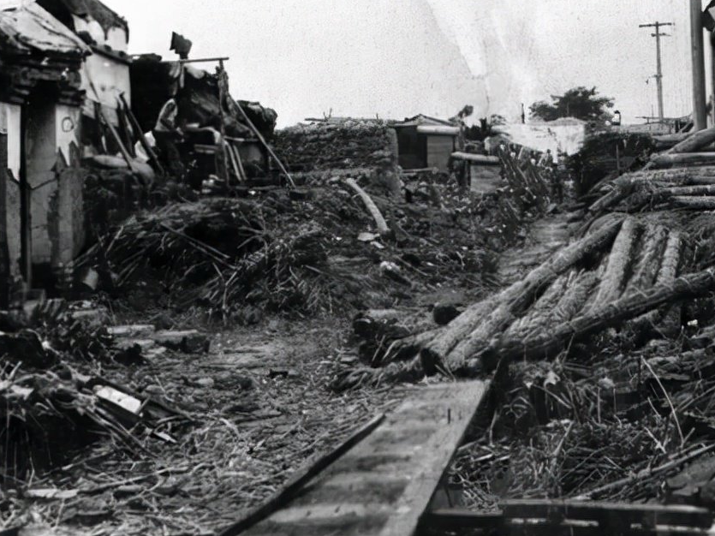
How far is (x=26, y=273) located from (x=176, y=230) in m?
2.91

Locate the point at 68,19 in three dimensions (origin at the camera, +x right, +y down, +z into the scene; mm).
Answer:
(-4908, -4219, 14696)

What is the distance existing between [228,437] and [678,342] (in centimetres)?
294

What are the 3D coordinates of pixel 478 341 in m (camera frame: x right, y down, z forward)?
(0.85, 0.51, 6.05)

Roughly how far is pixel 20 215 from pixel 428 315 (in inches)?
165

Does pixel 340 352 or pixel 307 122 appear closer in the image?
pixel 340 352

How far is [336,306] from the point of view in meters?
10.1

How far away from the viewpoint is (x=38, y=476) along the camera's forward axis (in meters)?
5.05

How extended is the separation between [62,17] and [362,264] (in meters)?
7.23

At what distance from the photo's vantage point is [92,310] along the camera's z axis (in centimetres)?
943

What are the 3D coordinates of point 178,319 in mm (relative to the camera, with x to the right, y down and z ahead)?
(-2088, 605, 10098)

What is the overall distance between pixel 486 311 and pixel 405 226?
6.96 metres

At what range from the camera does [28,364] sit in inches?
239

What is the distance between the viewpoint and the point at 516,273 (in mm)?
11644

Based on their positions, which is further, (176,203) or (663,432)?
(176,203)

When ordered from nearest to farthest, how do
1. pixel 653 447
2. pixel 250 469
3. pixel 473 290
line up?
pixel 653 447 < pixel 250 469 < pixel 473 290

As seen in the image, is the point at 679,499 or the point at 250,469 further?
the point at 250,469

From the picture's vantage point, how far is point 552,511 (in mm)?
2853

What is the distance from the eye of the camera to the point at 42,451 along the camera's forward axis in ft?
17.2

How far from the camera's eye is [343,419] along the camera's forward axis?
587cm

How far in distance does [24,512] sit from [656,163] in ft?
32.0

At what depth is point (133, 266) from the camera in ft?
36.1

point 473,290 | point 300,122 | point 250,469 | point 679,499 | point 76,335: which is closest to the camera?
point 679,499
